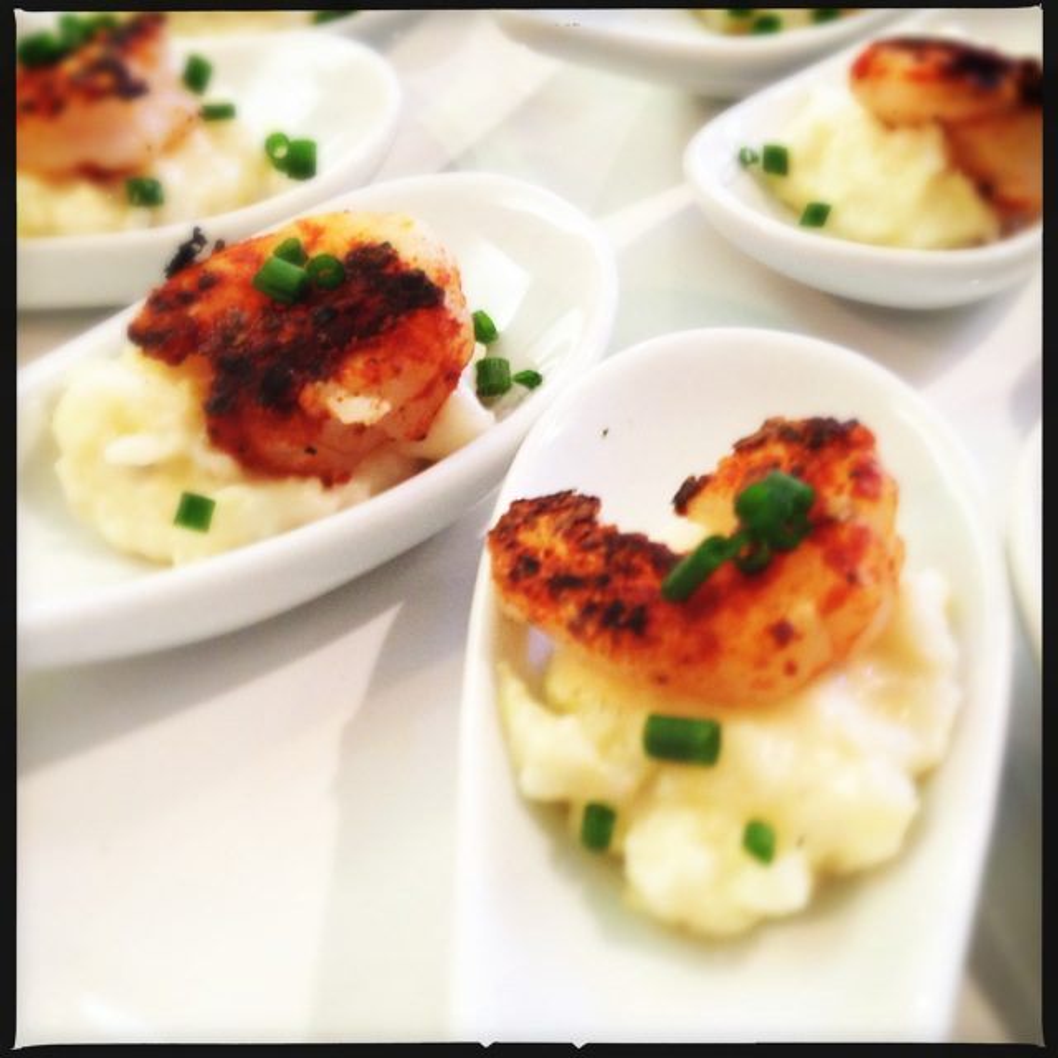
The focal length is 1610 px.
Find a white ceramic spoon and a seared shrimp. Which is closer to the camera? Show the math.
White ceramic spoon: at (681, 45), depth ~ 22.4 cm
Seared shrimp: at (733, 600), depth ~ 15.5 cm
Compare the depths: 15.5 < 22.4
Answer: seared shrimp
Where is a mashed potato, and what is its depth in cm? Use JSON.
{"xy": [757, 771], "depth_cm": 15.1}
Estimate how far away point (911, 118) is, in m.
0.193
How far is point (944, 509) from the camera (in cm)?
17.1
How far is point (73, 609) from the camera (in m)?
0.170
